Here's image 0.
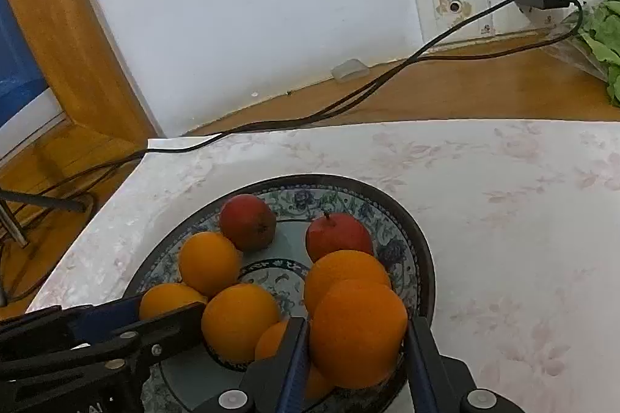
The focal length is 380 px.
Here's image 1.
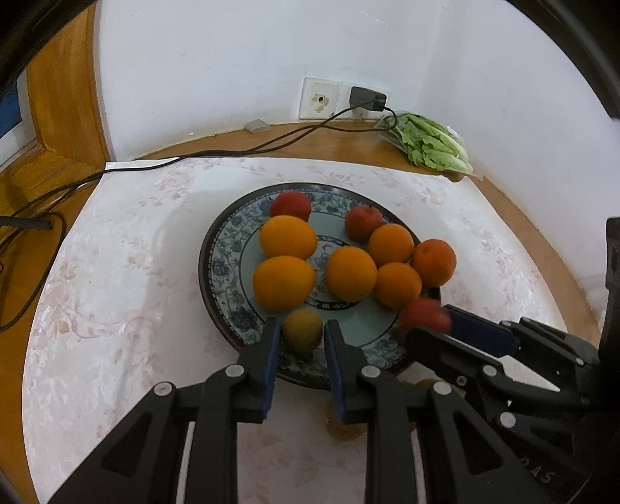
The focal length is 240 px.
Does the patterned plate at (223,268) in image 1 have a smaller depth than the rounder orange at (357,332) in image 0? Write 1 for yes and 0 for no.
0
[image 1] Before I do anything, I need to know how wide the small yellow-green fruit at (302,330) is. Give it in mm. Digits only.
23
